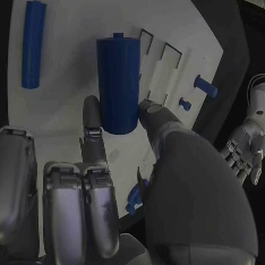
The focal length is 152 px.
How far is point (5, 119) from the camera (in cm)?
10.9
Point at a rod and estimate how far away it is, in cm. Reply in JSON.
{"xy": [33, 45], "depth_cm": 8.6}
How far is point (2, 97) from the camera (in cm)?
10.1
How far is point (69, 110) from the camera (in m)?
0.145
